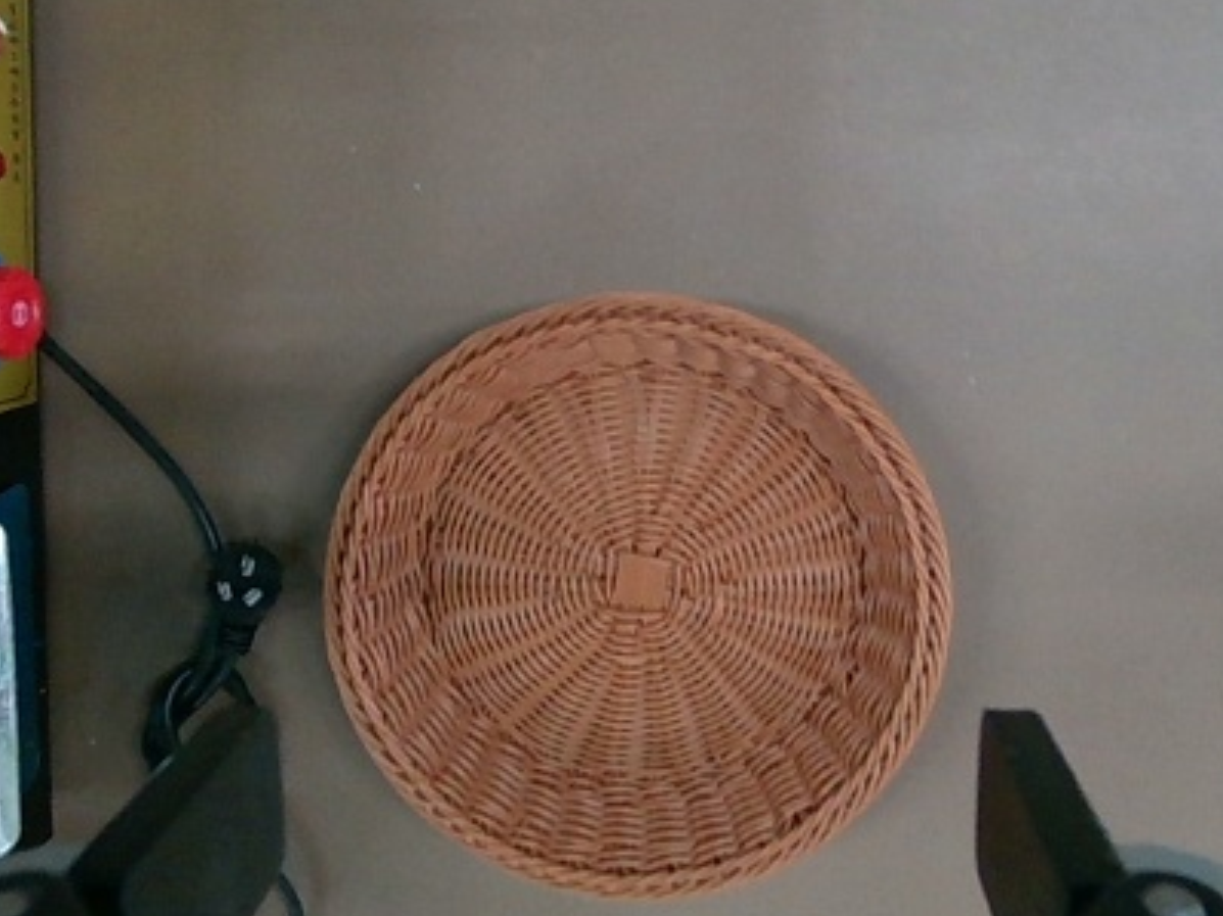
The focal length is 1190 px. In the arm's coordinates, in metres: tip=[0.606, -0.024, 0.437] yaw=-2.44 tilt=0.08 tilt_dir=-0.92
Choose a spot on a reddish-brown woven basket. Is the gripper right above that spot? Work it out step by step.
Reddish-brown woven basket: pixel (642, 580)
Where the gripper would land: (695, 379)
Gap right in the image ≈ -0.028 m
Gap up in the image ≈ -0.101 m
Image right, in the arm's axes = (cos(yaw), sin(yaw)) = (cos(-2.44), sin(-2.44)) = (-0.764, -0.645)
Image up, in the arm's axes = (-sin(yaw), cos(yaw)) = (0.645, -0.764)
Move = gap right · image right + gap up · image up = -0.028 · (-0.764, -0.645) + (-0.101) · (0.645, -0.764) = (-0.044, 0.095) m
Target = tip + move = (0.606, -0.024) + (-0.044, 0.095) = (0.562, 0.071) m
Length of the move = √((-0.044)² + 0.095²) = 0.105 m
Lined up (within 0.02 m)? 0.105 ≥ 0.02, so no
